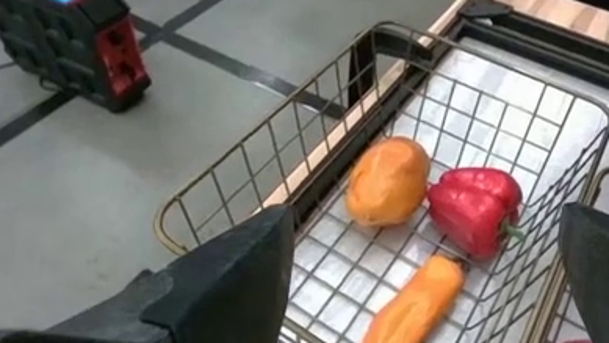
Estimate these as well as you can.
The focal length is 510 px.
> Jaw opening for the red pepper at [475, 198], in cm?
Looks like 7.1 cm.
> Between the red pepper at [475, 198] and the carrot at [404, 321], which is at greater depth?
The red pepper, I'd say.
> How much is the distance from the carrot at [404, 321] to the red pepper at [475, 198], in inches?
Just about 4.5 in.
